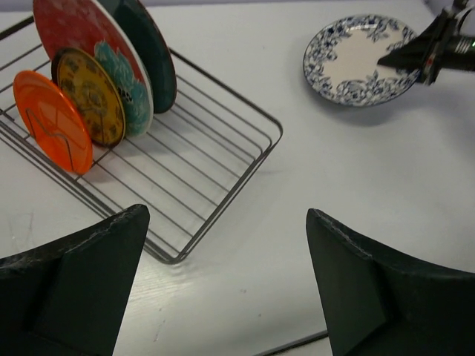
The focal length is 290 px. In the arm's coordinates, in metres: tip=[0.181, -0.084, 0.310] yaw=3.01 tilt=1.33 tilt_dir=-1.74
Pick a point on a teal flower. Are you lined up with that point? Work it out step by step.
Teal flower: at (132, 92)
Going straight down, the gripper lands at: (197, 281)
Gap right in the image ≈ -0.110 m
Gap up in the image ≈ 0.229 m
Image right, in the arm's axes = (cos(yaw), sin(yaw)) = (cos(3.01), sin(3.01)) = (-0.991, 0.131)
Image up, in the arm's axes = (-sin(yaw), cos(yaw)) = (-0.131, -0.991)
Move = gap right × image right + gap up × image up = -0.110 × (-0.991, 0.131) + 0.229 × (-0.131, -0.991) = (0.079, -0.241) m
New position = tip + move = (0.181, -0.084) + (0.079, -0.241) = (0.260, -0.325) m
Distance to move = √(0.079² + (-0.241)²) = 0.254 m
Lined up (within 0.02 m)? 0.254 ≥ 0.02, so no
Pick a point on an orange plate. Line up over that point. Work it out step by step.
Orange plate: at (53, 122)
Going straight down, the gripper lands at: (197, 281)
Gap right in the image ≈ -0.212 m
Gap up in the image ≈ 0.189 m
Image right, in the arm's axes = (cos(yaw), sin(yaw)) = (cos(3.01), sin(3.01)) = (-0.991, 0.131)
Image up, in the arm's axes = (-sin(yaw), cos(yaw)) = (-0.131, -0.991)
Move = gap right × image right + gap up × image up = -0.212 × (-0.991, 0.131) + 0.189 × (-0.131, -0.991) = (0.185, -0.215) m
New position = tip + move = (0.181, -0.084) + (0.185, -0.215) = (0.366, -0.299) m
Distance to move = √(0.185² + (-0.215)²) = 0.284 m
Lined up already (within 0.02 m)? 0.284 ≥ 0.02, so no
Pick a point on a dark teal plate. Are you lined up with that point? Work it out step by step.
Dark teal plate: at (130, 14)
Going straight down, the gripper lands at: (197, 281)
Gap right in the image ≈ -0.110 m
Gap up in the image ≈ 0.281 m
Image right, in the arm's axes = (cos(yaw), sin(yaw)) = (cos(3.01), sin(3.01)) = (-0.991, 0.131)
Image up, in the arm's axes = (-sin(yaw), cos(yaw)) = (-0.131, -0.991)
Move = gap right × image right + gap up × image up = -0.110 × (-0.991, 0.131) + 0.281 × (-0.131, -0.991) = (0.072, -0.293) m
New position = tip + move = (0.181, -0.084) + (0.072, -0.293) = (0.253, -0.377) m
Distance to move = √(0.072² + (-0.293)²) = 0.302 m
Lined up (within 0.02 m)? 0.302 ≥ 0.02, so no
